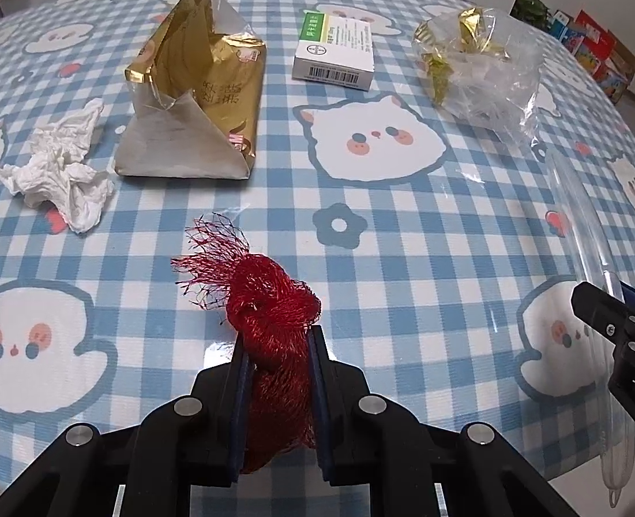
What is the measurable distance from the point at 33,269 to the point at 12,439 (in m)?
0.10

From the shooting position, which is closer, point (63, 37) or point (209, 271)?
point (209, 271)

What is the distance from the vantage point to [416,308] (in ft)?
0.58

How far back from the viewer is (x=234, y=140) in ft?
0.66

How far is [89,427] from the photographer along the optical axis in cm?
6.3

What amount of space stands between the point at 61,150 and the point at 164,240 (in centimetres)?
9.0

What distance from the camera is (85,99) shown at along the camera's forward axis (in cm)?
22.1

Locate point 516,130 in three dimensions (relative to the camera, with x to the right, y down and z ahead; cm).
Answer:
(15.1, -9.3, 22.3)

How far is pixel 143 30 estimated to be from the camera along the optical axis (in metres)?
0.28

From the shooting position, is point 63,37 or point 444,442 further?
point 63,37

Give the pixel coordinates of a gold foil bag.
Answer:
(198,90)

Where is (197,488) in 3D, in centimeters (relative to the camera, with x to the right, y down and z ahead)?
(-4.9, 10.0, 12.4)

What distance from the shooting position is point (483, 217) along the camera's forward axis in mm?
214

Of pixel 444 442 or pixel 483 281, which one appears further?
pixel 483 281

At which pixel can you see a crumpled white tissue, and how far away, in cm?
(62, 171), 16.0 cm

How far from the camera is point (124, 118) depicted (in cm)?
21.4

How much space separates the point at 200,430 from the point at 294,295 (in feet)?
0.20

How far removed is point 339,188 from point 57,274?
0.556ft

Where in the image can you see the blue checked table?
(425,246)

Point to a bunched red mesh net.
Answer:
[267, 301]

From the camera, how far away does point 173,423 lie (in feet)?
0.23
